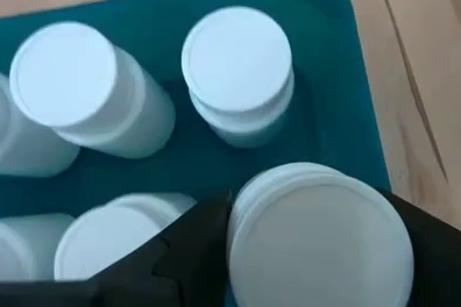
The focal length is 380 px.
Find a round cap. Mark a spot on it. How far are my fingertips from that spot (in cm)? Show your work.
Where the fingertips would meet: at (301, 204), depth ≈ 11.0 cm
Round cap: at (235, 47), depth ≈ 12.6 cm
Ahead = object depth − fingertip depth = 12.6 − 11.0 = 1.6 cm
Right of the fingertips ≈ -2.0 cm
Down from the fingertips ≈ -5.0 cm
Straight-line distance = √(ahead² + right² + down²) = √(1.6² + (-2.0)² + (-5.0)²) = 5.6 cm
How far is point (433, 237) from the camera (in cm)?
7.4
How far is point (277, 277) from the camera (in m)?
0.074
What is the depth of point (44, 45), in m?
0.130
